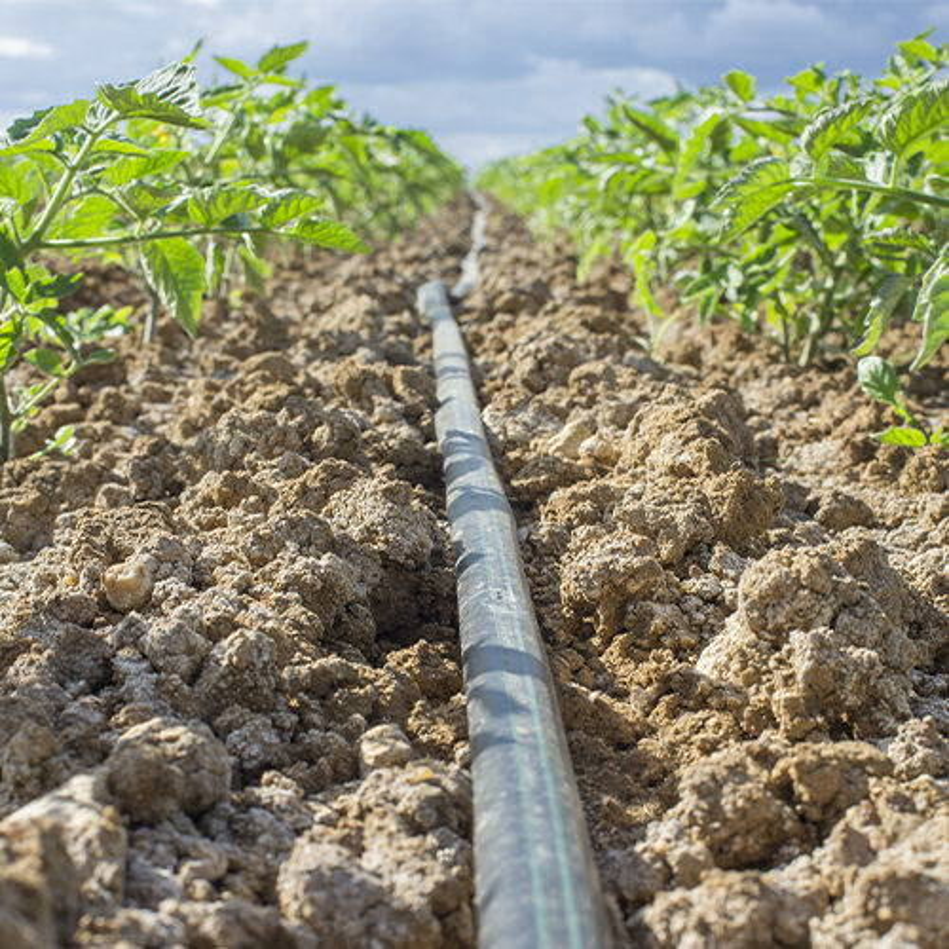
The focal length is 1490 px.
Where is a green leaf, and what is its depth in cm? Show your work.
Position in the image: (160, 97)
Opposite edges: (99, 95), (200, 99)
Span in pixels = √((200 − 99)² + (99 − 95)²) = 101 px
Real span ≈ 4.6 cm
Distance = focal length × real span / span in pixels = 1490 × 4.6 / 101 = 67.9 cm
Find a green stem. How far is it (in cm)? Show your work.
Position in the image: (152, 238)
Opposite edges: (37, 245), (291, 234)
Span in pixels = √((291 − 37)² + (245 − 234)²) = 254 px
Real span ≈ 12.4 cm
Distance = focal length × real span / span in pixels = 1490 × 12.4 / 254 = 72.7 cm
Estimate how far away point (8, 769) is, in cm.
54.5
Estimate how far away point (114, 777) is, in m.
0.541
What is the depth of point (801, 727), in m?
0.593
